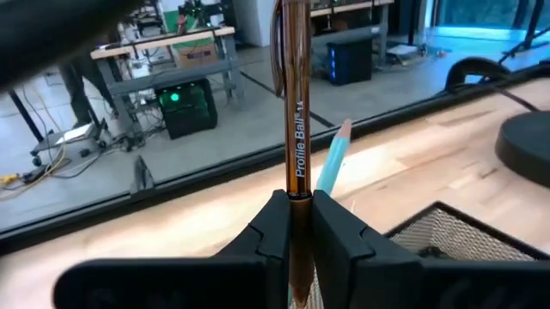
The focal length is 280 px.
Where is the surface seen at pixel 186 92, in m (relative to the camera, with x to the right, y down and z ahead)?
(-0.834, -0.605, 2.576)

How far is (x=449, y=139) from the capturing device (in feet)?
1.19

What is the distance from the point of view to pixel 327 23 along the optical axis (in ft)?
10.27

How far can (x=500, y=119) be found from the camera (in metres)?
0.39

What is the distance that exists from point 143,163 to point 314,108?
2498 millimetres

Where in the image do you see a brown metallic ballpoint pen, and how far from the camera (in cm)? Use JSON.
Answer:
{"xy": [296, 120], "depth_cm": 9.9}

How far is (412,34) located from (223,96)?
276.5cm

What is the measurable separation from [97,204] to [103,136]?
118.51 inches

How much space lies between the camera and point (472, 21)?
155.88 inches

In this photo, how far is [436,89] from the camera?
278.2 centimetres

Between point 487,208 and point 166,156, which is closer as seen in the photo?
point 487,208

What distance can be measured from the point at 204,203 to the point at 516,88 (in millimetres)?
551

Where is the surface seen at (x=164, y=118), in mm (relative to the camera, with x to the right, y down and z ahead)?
(-1032, -362, 2552)

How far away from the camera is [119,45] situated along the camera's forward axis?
7.802ft

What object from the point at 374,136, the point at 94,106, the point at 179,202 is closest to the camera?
the point at 179,202

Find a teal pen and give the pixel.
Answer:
[331,163]

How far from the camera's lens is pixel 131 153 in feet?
8.24

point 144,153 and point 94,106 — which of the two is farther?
point 94,106

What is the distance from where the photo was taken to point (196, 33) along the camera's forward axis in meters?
2.51
